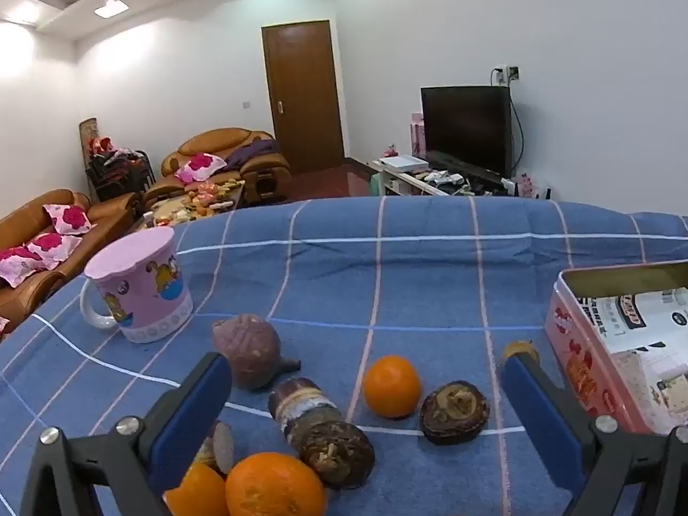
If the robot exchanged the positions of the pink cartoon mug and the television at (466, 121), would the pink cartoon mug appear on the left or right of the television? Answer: Right
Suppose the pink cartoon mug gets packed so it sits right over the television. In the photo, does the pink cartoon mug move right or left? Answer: Right
